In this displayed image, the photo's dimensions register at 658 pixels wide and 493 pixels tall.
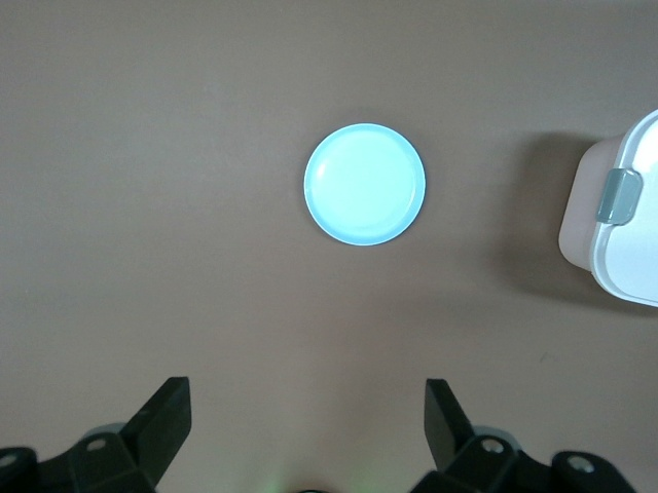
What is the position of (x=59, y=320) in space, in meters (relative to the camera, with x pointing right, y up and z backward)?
(-0.475, -0.122, -0.686)

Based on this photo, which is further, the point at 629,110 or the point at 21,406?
the point at 21,406

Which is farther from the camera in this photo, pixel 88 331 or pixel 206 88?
pixel 88 331

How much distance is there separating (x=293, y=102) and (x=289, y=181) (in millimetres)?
122

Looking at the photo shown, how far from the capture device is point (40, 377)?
0.70 m

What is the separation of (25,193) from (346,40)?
58.0 cm

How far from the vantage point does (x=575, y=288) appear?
25.22 inches

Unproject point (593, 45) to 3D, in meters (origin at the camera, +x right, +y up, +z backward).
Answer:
(0.388, 0.305, -0.586)

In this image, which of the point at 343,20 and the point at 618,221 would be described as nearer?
the point at 618,221

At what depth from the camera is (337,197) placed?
2.060ft

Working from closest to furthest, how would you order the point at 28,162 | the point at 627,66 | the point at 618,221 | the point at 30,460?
the point at 30,460 < the point at 618,221 < the point at 627,66 < the point at 28,162

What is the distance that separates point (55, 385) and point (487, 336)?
76.1cm

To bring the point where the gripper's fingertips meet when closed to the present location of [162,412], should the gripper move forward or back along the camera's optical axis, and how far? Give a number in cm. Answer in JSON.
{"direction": "back", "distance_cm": 3.7}

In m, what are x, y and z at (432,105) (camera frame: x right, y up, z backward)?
(0.153, 0.224, -0.609)

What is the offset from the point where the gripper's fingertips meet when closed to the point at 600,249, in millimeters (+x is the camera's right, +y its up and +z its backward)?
(338, 65, -317)

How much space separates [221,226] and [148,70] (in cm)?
26.7

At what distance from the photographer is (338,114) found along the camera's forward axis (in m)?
0.62

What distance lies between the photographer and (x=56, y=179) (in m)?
0.65

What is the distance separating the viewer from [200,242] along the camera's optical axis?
2.150 ft

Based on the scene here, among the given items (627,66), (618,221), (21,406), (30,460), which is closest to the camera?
(30,460)

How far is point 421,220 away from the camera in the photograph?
635mm

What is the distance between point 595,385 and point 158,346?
745 mm

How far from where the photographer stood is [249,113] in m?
0.62

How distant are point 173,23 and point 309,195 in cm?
33.8

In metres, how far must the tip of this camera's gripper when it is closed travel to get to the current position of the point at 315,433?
0.59

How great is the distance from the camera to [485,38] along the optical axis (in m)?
0.59

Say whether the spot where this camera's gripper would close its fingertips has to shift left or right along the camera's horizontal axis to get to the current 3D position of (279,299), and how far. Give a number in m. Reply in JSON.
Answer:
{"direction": "left", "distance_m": 0.078}
